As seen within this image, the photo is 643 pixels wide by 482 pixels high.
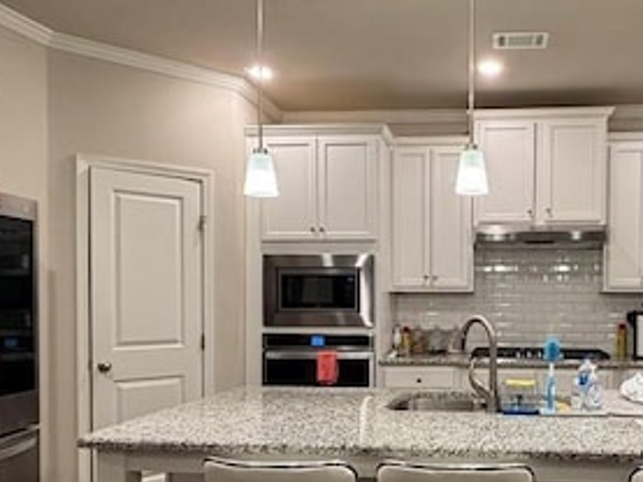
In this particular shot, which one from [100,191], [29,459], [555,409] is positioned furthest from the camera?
[100,191]

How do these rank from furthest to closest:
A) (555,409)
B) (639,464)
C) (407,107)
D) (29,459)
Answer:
(407,107) > (29,459) > (555,409) > (639,464)

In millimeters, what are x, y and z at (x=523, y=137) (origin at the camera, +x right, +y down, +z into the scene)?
(1378, -696, 4514)

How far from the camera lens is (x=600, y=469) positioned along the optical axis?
1780 millimetres

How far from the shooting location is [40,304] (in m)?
3.89

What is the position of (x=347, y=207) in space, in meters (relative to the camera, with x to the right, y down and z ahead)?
(0.20, -0.21, 4.59)

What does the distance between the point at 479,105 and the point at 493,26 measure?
1401 mm

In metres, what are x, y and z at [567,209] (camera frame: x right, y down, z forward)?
(1.66, -0.21, 4.39)

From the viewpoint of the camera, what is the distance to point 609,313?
4.60m

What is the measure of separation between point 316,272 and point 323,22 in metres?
1.59

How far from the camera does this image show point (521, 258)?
15.8 ft

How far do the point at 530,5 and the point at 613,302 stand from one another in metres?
2.31

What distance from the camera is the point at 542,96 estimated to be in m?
4.69

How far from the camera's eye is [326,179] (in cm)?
464

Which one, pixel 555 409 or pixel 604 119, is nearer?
pixel 555 409

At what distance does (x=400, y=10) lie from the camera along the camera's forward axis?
3.52 m

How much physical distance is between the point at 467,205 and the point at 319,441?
288 centimetres

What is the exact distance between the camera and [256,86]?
4869 millimetres

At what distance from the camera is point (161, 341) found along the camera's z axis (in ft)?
14.3

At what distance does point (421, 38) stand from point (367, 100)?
1.24 metres

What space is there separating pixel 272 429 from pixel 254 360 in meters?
2.42

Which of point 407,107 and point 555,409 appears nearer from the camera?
point 555,409

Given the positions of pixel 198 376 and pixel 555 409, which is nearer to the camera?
pixel 555 409
